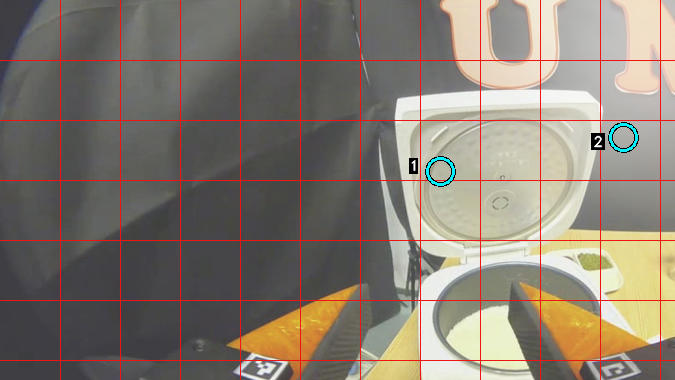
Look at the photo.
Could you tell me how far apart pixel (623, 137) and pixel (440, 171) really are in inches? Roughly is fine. 22
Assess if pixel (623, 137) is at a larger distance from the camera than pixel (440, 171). Yes
